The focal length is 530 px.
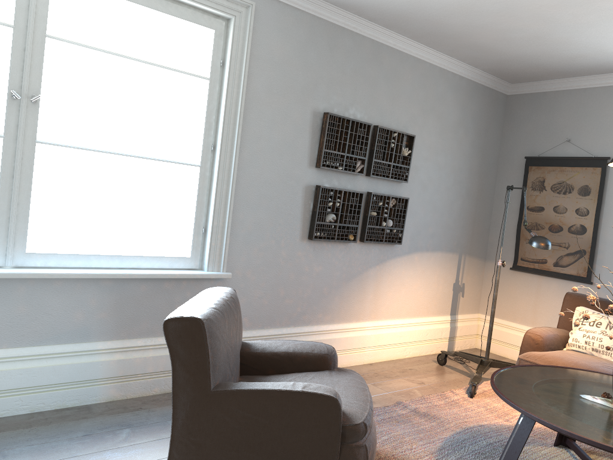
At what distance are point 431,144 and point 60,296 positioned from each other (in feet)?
10.9

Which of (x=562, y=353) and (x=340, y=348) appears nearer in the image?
(x=562, y=353)

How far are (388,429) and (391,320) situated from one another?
1654 millimetres

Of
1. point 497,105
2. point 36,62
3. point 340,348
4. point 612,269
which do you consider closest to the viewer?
point 36,62

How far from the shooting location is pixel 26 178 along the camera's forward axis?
9.21 feet

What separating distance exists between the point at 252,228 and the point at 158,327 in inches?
35.9

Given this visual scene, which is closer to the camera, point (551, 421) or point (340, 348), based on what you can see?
point (551, 421)

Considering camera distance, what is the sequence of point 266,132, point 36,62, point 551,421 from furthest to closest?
point 266,132 > point 36,62 > point 551,421

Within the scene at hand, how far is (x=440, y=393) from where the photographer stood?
383 cm

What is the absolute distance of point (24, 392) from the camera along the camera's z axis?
112 inches

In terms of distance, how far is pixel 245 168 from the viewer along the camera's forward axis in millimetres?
3605

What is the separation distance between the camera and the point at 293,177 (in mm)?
3873

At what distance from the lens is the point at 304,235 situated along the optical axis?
13.1ft

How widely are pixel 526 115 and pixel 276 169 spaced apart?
2.97 m

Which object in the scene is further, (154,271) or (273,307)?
(273,307)

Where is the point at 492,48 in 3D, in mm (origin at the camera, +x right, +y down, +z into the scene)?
(1529, -1466, 4365)

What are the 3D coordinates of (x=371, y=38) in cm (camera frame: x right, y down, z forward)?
(51, -149, 419)

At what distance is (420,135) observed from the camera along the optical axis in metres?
4.71

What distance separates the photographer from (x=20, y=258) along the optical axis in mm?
2832

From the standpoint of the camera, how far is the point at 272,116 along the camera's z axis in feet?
12.1

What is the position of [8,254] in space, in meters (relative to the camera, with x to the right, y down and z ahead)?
(-1.56, 0.15, 2.79)

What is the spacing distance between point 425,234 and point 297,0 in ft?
7.69

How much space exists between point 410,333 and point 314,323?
115 cm
